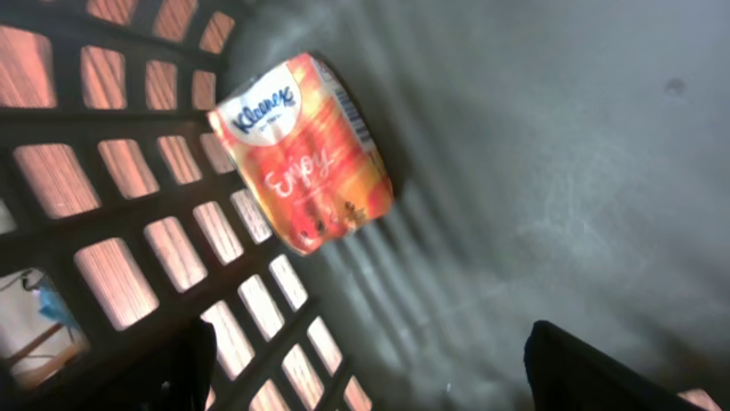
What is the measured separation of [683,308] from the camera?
15.9 cm

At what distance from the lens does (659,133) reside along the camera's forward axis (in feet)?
0.485

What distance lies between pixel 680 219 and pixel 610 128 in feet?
0.158

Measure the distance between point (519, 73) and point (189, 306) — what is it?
15.4 centimetres

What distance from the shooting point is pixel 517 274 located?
172 millimetres

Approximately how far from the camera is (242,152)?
0.517 ft

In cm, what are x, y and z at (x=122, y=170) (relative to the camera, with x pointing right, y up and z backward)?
(-7.8, 1.1, -11.8)

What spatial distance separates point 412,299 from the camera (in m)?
0.185

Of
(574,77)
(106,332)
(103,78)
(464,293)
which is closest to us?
(106,332)

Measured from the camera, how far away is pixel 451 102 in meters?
0.163

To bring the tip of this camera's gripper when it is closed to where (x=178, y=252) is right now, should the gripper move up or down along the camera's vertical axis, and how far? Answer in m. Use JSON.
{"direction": "up", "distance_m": 0.018}

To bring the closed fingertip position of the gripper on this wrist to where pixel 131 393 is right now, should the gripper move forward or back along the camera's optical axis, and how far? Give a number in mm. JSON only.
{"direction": "back", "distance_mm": 28}

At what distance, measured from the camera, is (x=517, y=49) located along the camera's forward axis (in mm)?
152

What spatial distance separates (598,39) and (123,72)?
0.176 meters

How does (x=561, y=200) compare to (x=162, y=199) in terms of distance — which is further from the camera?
(x=561, y=200)

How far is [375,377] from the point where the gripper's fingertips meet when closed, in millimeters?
105

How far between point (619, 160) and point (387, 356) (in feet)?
0.463

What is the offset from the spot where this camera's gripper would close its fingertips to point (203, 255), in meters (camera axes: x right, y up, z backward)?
(-0.058, 0.016, -0.038)

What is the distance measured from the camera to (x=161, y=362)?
76 millimetres

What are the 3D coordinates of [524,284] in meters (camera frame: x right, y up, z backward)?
(0.073, -0.037, -0.172)

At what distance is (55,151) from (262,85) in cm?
7.6

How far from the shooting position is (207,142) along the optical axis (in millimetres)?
155

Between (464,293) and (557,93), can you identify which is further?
(464,293)

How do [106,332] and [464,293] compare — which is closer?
[106,332]

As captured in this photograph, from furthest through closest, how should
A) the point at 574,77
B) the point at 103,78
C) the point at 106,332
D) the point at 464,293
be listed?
1. the point at 464,293
2. the point at 574,77
3. the point at 103,78
4. the point at 106,332

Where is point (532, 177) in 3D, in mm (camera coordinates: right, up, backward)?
(73, 13, -162)

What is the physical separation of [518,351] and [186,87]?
19.0 cm
